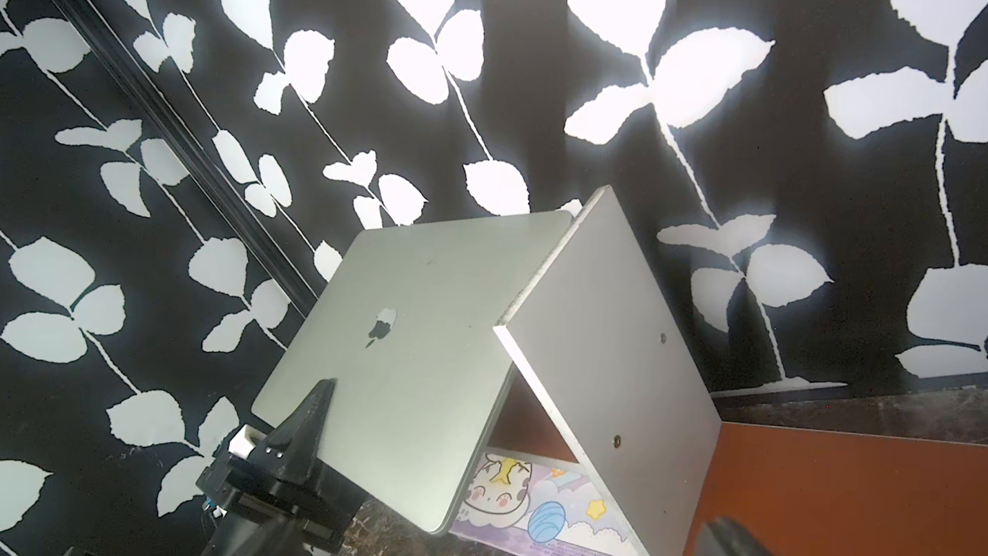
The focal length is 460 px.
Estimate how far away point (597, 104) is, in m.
0.48
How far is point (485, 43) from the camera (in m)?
0.49
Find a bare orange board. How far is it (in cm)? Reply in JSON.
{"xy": [980, 555], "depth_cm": 26.4}
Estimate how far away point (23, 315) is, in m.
0.61
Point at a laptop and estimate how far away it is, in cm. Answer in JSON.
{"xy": [395, 334], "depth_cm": 36.2}
